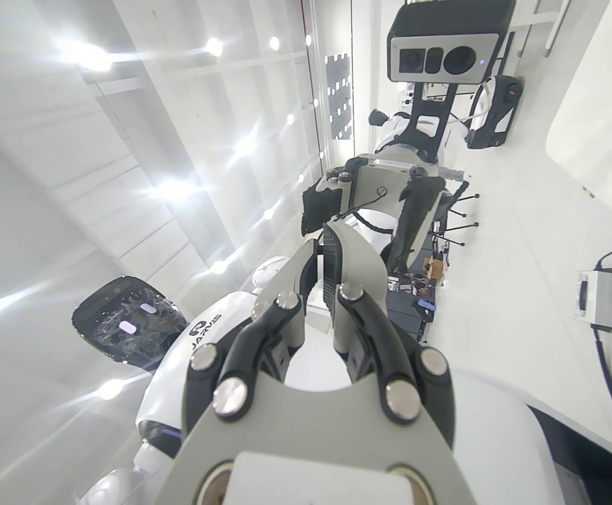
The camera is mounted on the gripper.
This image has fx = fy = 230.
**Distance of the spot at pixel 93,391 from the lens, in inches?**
~154.0 inches

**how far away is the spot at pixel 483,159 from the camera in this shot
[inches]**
~111.8 inches

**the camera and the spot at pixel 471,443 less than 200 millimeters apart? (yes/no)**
no

